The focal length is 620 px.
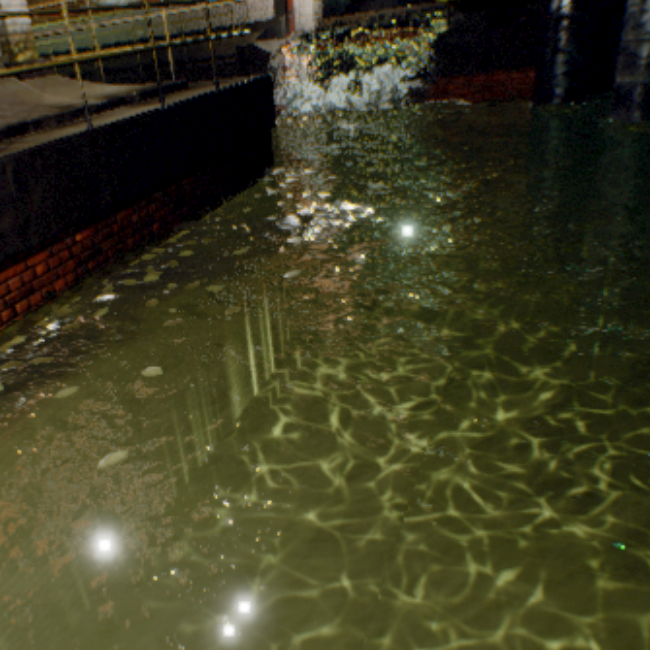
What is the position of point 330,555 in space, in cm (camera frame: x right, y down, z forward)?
(2, 275, 735)

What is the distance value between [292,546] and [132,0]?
48.2 feet

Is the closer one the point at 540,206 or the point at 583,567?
the point at 583,567

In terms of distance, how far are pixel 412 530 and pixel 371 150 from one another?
8533 mm

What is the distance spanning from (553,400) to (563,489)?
2223 mm

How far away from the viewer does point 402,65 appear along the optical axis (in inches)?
495

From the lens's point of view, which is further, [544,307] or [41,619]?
[544,307]

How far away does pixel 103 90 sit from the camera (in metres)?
7.43

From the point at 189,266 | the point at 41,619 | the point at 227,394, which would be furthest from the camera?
the point at 227,394

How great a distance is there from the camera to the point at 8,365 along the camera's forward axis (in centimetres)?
392

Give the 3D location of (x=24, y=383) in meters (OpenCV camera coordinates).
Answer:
(-2.45, 0.47, 4.69)

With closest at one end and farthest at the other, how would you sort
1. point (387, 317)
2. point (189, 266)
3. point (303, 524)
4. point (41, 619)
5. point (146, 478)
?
point (41, 619) < point (146, 478) < point (189, 266) < point (303, 524) < point (387, 317)

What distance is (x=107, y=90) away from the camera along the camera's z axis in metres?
7.44

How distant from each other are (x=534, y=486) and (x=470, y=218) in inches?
251

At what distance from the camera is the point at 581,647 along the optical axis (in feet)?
21.8

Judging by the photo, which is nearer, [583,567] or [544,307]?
[583,567]

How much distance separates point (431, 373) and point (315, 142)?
19.2 ft

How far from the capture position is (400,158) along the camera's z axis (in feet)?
44.7

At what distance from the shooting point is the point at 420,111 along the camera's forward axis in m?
13.0

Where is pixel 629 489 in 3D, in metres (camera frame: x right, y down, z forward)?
(3.87, 2.19, 8.82)

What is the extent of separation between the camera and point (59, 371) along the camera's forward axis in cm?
508

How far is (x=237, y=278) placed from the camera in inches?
328

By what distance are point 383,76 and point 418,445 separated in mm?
7608
